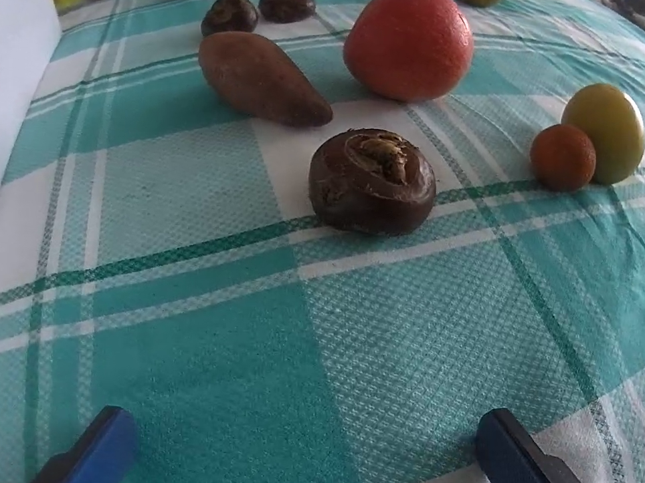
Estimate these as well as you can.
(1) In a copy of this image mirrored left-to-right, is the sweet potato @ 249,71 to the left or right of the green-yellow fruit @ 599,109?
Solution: Right
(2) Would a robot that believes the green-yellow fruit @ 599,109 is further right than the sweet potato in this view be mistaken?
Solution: No
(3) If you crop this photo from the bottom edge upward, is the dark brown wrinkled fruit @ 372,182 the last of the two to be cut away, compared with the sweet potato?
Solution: No
